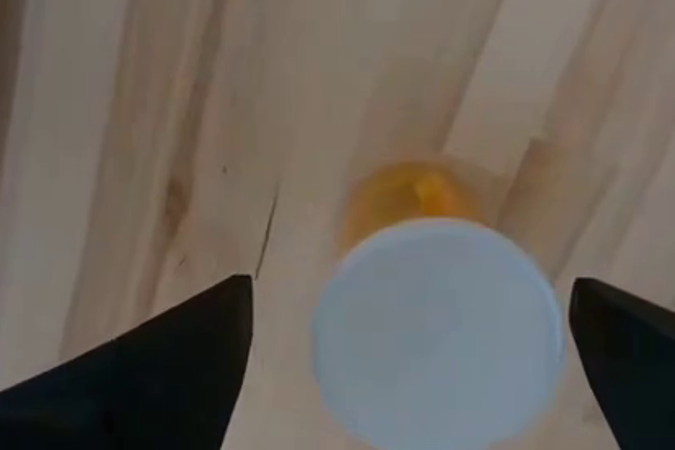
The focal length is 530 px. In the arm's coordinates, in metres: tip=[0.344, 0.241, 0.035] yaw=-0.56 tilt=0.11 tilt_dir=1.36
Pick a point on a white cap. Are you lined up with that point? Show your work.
White cap: pixel (439, 328)
Where the gripper would land: (424, 305)
Gap right in the image ~ 0.002 m
Gap up in the image ~ 0.005 m, after correcting for the viewing angle (in raw pixels, the point is below the landing spot)
Image right, in the arm's axes = (cos(yaw), sin(yaw)) = (cos(-0.56), sin(-0.56)) = (0.847, -0.531)
Image up, in the arm's axes = (-sin(yaw), cos(yaw)) = (0.531, 0.847)
Move = gap right * image right + gap up * image up = 0.002 * (0.847, -0.531) + 0.005 * (0.531, 0.847) = (0.004, 0.003) m
Target = tip + move = (0.344, 0.241) + (0.004, 0.003) = (0.348, 0.244) m
Distance to move = sqrt(0.004**2 + 0.003**2) = 0.005 m
Lined up (within 0.02 m)? 0.005 < 0.02, so yes
